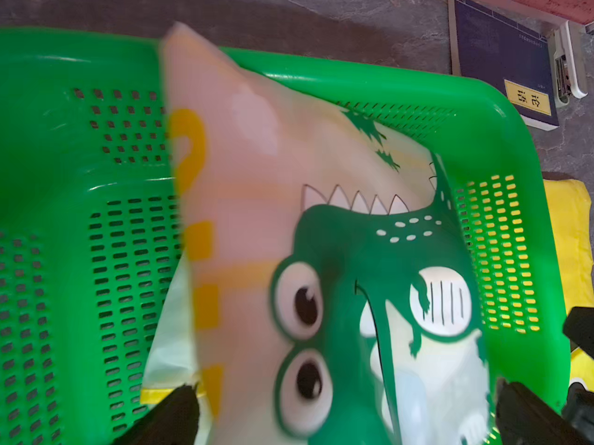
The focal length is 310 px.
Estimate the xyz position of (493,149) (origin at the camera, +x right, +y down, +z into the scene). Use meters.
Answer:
(0.169, -0.059, 0.243)

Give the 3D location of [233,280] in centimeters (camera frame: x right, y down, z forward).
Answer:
(-2.4, 2.2, 13.3)

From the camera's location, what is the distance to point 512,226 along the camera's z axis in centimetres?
24.9

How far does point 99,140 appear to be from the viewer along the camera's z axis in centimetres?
19.5

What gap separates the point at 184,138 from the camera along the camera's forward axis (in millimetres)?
138

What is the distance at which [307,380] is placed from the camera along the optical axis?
137mm

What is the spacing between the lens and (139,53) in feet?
0.509

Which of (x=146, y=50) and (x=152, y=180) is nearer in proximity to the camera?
(x=146, y=50)

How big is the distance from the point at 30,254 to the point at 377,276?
18.9 cm

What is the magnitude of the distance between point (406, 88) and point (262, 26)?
14.9 centimetres

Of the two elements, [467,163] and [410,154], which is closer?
[410,154]

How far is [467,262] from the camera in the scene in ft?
0.707

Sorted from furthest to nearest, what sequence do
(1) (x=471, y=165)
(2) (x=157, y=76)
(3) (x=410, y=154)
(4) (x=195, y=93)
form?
(1) (x=471, y=165), (3) (x=410, y=154), (2) (x=157, y=76), (4) (x=195, y=93)

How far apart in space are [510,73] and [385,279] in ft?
1.195

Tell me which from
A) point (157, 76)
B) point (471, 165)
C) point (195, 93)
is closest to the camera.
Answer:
point (195, 93)

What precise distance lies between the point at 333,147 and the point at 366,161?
2.5 centimetres

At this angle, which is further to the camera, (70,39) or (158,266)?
(158,266)

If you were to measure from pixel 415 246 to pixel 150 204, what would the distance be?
0.179 meters

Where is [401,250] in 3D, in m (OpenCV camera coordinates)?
(0.063, 0.016, 0.179)

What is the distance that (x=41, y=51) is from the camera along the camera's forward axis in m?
0.144

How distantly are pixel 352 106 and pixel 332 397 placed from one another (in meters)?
0.160

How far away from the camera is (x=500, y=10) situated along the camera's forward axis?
38.3 centimetres

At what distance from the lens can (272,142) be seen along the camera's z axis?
15.1 centimetres
